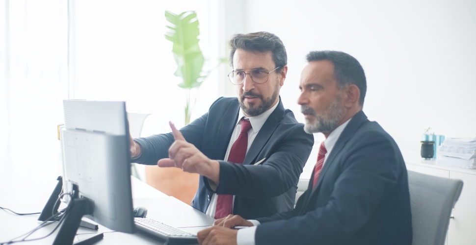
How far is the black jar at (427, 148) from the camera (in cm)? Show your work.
Edge pixels: (427, 140), (427, 159)
Real size ≈ 12.2 cm
Size in the image = 159 - 140 = 19 px
Focal length ≈ 390 px
Depth = focal length × real size / size in the image = 390 × 12.2 / 19 = 250.4 cm
